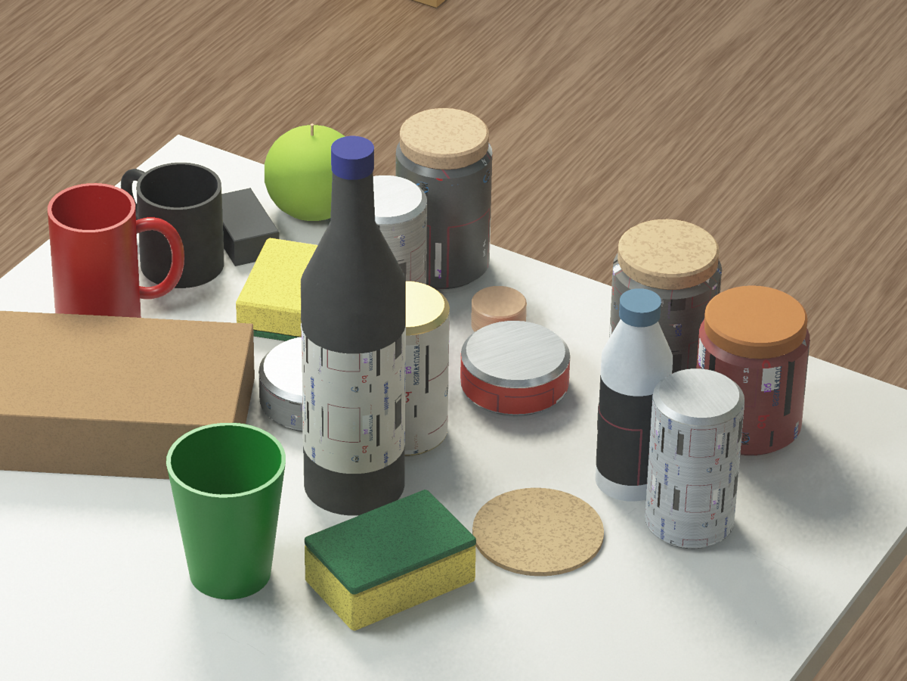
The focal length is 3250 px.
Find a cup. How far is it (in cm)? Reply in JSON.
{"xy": [227, 505], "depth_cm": 227.2}
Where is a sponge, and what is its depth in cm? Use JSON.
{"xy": [275, 290], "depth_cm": 258.9}
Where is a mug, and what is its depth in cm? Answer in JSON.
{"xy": [187, 213], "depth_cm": 260.3}
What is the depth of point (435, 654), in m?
2.29
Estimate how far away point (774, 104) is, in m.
4.10
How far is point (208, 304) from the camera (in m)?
2.63
